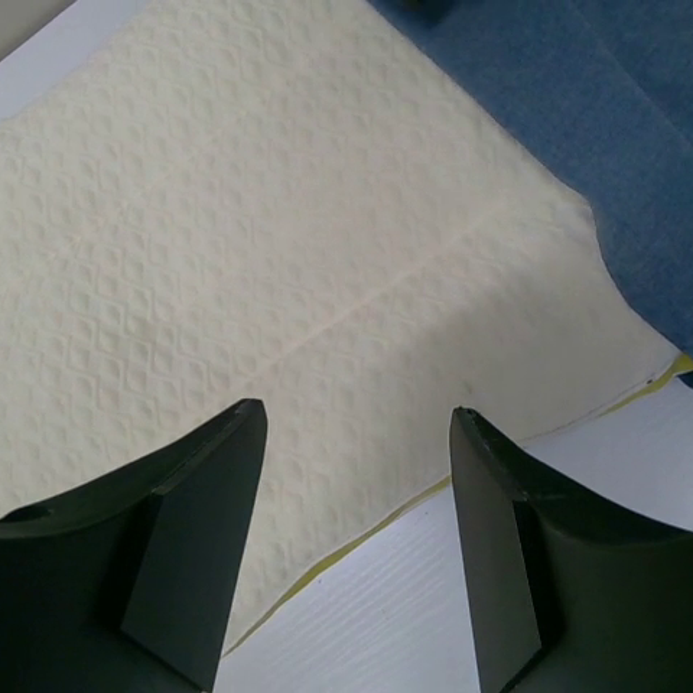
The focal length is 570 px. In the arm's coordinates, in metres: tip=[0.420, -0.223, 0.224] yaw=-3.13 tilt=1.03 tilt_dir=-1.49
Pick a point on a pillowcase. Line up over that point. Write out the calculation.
Pillowcase: pixel (664, 159)
Going straight down, the gripper lands at: (395, 422)
Offset right in the image ~ 0.111 m
Offset up in the image ~ 0.104 m
Image right, in the arm's axes = (cos(yaw), sin(yaw)) = (cos(-3.13), sin(-3.13)) = (-1.000, -0.012)
Image up, in the arm's axes = (-sin(yaw), cos(yaw)) = (0.012, -1.000)
Move = offset right * image right + offset up * image up = 0.111 * (-1.000, -0.012) + 0.104 * (0.012, -1.000) = (-0.110, -0.105) m
Target = tip + move = (0.420, -0.223) + (-0.110, -0.105) = (0.310, -0.328) m
Distance to move = sqrt((-0.110)**2 + (-0.105)**2) = 0.152 m
Lined up before the move (within 0.02 m)? 0.152 >= 0.02, so no
